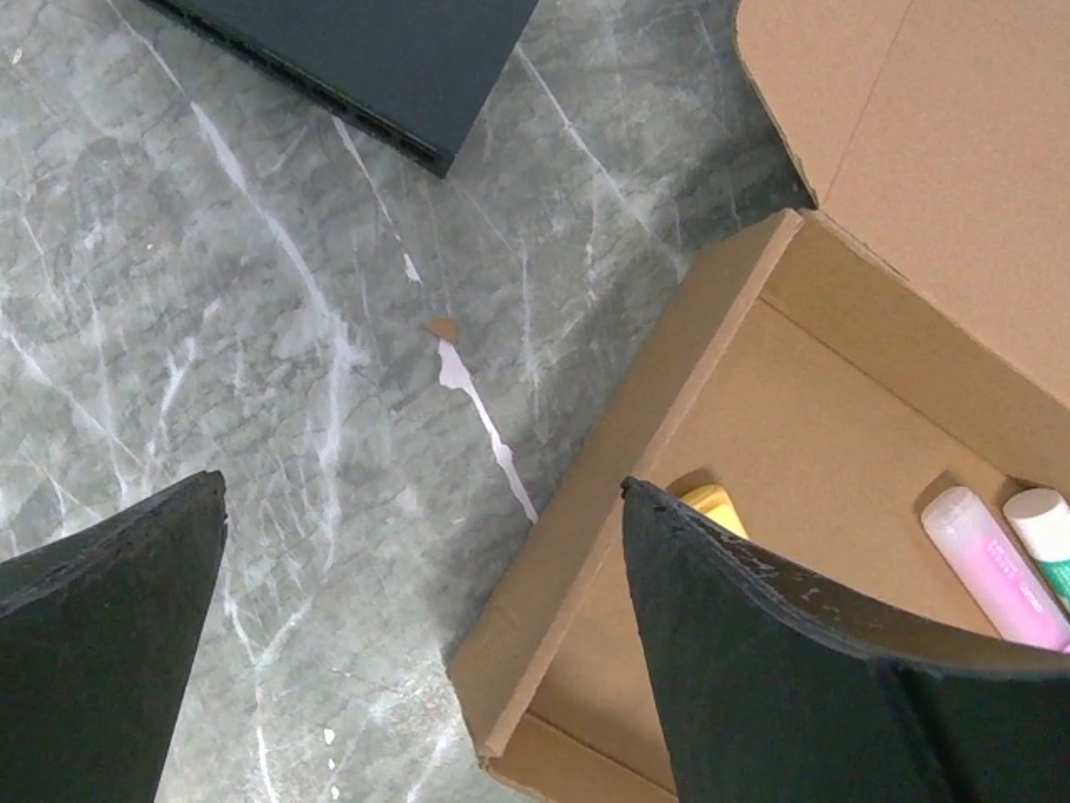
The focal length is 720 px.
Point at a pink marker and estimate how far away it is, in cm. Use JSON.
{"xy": [972, 542], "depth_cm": 27.1}
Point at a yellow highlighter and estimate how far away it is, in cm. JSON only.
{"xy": [711, 492], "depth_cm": 25.9}
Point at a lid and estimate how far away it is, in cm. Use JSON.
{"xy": [967, 109], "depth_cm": 22.9}
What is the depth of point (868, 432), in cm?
27.9
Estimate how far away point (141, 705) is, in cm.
10.9
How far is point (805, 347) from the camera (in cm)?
27.4
